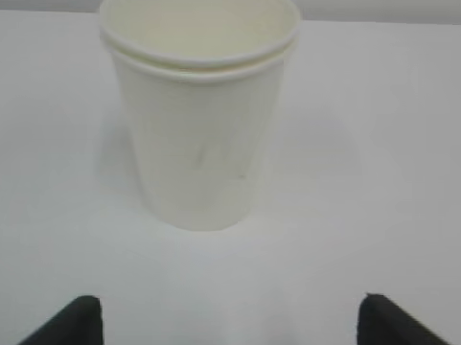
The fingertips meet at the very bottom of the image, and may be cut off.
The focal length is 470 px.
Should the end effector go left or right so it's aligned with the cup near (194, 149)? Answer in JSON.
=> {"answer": "left"}
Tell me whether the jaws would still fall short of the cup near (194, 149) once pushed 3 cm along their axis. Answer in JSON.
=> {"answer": true}
